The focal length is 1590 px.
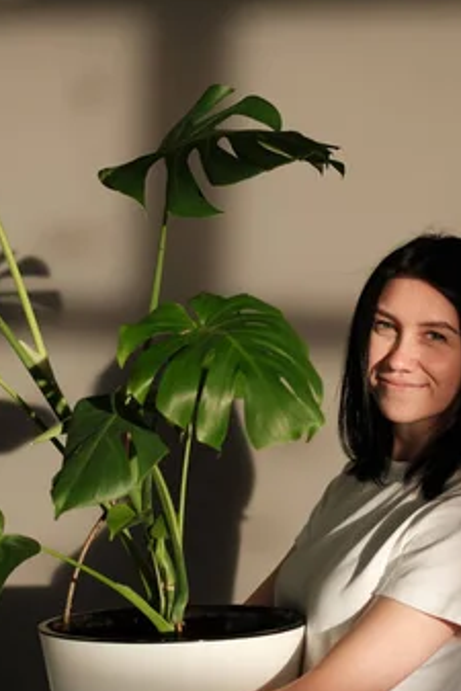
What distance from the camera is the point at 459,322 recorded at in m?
1.81

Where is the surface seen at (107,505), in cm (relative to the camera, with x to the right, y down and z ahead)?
(-14, 19, 184)

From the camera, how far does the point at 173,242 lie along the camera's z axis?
2515 mm

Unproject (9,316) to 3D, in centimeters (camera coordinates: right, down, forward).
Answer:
(-37, -5, 266)

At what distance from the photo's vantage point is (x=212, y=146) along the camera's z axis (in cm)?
196

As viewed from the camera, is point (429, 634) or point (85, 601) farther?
point (85, 601)

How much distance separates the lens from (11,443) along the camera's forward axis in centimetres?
267

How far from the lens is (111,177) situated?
193 centimetres

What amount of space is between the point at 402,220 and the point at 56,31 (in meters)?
0.69

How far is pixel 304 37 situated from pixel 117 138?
1.18 ft

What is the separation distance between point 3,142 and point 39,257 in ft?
0.68

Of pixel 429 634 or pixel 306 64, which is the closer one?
pixel 429 634

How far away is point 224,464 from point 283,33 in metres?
0.66

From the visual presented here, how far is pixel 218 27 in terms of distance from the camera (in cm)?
248

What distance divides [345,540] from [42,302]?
0.92m

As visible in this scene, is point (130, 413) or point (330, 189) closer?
point (130, 413)

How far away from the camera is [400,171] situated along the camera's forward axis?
2340 mm

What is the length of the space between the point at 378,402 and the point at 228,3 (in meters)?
0.84

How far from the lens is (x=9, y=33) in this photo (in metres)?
2.67

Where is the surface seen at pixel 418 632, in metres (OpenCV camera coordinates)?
(0.20, 0.30, 1.66)

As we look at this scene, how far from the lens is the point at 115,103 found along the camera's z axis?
2.58 m
